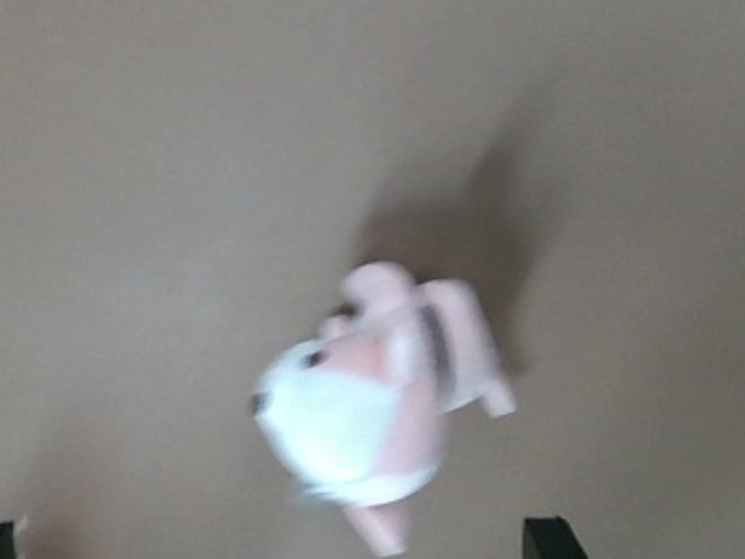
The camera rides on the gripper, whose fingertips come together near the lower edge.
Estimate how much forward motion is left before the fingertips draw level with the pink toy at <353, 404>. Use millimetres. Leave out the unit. 323
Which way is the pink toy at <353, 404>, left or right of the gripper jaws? right
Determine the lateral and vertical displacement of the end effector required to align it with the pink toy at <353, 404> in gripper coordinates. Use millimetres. 29 right / 84 down
